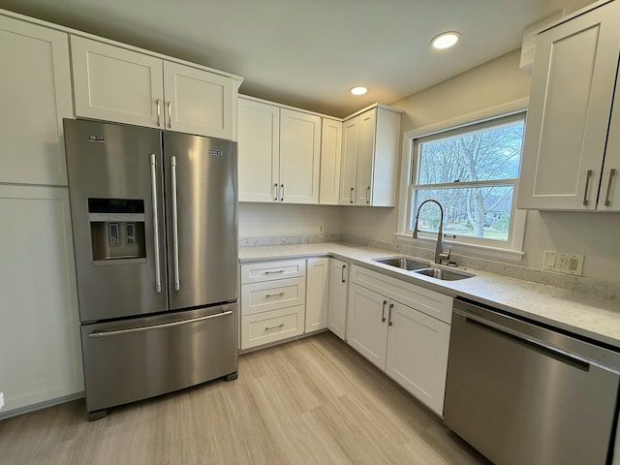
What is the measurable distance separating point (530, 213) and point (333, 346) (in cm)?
198

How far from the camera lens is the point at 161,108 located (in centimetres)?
173

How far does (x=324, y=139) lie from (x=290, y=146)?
1.46 feet

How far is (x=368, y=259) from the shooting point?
2297 millimetres

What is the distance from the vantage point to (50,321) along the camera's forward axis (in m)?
1.61

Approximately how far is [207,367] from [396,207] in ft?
7.38

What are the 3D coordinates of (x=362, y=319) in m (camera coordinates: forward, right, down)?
(2.21, 0.46, 0.76)

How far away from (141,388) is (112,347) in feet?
1.16

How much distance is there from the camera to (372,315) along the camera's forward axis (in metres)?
2.11

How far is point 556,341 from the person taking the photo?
3.57ft

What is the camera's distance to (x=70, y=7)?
58.4 inches

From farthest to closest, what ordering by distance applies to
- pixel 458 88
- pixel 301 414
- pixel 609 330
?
1. pixel 458 88
2. pixel 301 414
3. pixel 609 330

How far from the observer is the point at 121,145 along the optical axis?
150cm

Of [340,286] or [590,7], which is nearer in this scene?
[590,7]

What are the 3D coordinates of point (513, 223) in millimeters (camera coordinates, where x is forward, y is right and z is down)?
(1786, 1442, -65)

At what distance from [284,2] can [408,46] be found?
0.88 m

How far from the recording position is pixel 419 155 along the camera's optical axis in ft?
8.23

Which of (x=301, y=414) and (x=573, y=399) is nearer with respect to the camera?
(x=573, y=399)

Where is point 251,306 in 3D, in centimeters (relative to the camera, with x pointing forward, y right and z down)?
(227, -53, 67)

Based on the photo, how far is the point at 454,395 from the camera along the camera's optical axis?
1.49m

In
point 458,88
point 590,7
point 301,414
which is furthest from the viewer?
point 458,88

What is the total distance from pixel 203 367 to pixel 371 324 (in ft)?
4.42

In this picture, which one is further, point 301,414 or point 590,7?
point 301,414
